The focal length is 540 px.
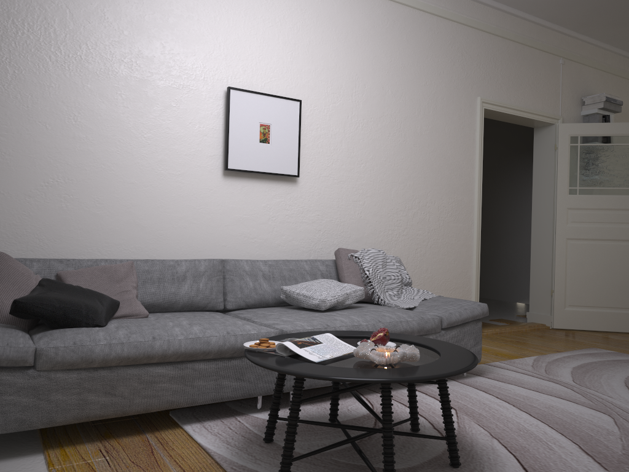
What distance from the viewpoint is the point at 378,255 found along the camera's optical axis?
395cm

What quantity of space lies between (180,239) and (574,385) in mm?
2705

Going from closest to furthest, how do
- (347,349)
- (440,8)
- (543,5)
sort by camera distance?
(347,349)
(440,8)
(543,5)

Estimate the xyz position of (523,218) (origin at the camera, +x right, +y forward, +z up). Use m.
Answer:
(2.85, 8.32, 0.28)

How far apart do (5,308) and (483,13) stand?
184 inches

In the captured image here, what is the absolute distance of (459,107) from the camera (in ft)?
16.5

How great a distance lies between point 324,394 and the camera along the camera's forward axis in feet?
6.88

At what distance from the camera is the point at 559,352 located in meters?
4.53

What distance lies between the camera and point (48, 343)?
2.23 metres

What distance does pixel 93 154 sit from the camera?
131 inches

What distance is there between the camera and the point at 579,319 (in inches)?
223

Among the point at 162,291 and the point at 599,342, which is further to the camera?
the point at 599,342

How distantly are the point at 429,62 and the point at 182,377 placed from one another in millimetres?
3543

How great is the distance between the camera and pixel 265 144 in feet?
12.8

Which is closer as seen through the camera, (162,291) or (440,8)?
(162,291)

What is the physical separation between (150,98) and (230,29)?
2.56 feet

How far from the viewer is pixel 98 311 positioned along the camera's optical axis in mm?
2559

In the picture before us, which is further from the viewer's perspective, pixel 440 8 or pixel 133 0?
pixel 440 8

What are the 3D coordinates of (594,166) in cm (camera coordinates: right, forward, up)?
(270, 567, 73)

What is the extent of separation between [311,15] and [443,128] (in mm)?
1561

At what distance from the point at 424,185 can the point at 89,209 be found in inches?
107

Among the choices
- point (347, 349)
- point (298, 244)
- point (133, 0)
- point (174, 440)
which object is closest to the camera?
point (347, 349)

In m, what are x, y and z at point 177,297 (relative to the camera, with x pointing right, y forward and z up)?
(-0.94, 3.21, -0.36)
